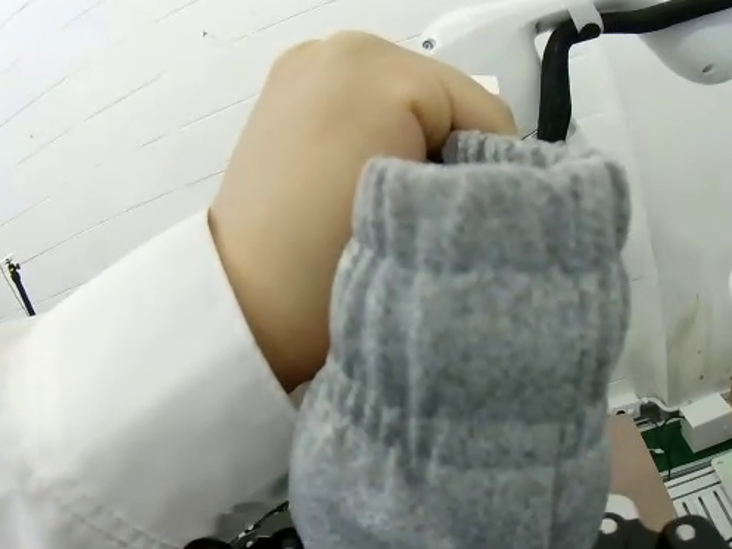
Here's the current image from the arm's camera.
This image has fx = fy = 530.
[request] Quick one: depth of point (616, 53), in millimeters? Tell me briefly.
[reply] From where the picture was taken, point (616, 53) is about 1422 mm away.
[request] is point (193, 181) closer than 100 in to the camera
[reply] Yes.
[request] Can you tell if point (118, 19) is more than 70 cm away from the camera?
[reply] Yes.
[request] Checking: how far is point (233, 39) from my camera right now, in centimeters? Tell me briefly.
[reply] Point (233, 39) has a depth from the camera of 163 cm.
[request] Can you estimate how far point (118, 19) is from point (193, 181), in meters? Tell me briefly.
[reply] A string stretched from point (193, 181) to point (118, 19) would measure 0.69 m.
